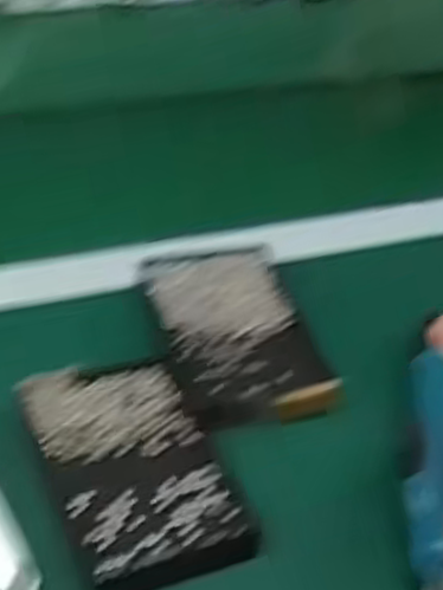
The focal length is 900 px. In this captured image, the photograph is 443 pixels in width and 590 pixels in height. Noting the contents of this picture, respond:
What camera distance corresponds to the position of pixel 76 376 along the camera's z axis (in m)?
0.516

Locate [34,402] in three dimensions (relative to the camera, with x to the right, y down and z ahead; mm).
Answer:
(-103, 60, 495)

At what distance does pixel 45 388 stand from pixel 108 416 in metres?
0.039

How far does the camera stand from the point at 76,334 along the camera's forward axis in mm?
558

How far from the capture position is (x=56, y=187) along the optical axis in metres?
1.454

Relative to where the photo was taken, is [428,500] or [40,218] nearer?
[428,500]

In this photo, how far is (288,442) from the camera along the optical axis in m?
0.495

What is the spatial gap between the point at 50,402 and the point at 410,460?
0.654ft

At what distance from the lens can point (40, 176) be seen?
144.6 centimetres

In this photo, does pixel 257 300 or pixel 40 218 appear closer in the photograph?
pixel 257 300

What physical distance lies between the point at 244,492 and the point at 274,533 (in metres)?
0.027

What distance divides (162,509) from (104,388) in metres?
0.088

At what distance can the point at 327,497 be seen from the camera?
46.6 centimetres

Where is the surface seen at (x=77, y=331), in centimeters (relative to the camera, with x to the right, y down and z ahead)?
(-8.9, 2.3, 55.9)

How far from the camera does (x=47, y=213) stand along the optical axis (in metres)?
1.480

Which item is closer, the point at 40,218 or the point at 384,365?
the point at 384,365

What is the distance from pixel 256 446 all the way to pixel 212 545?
0.069 m

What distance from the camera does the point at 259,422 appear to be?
1.662ft

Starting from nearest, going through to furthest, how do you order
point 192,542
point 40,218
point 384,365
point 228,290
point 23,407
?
point 192,542, point 23,407, point 384,365, point 228,290, point 40,218

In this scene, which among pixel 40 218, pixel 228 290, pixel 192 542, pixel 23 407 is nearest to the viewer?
pixel 192 542

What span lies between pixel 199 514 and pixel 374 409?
0.123m

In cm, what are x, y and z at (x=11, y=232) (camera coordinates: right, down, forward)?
(-33.7, -9.9, 146.2)

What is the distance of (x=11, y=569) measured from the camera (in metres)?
0.330
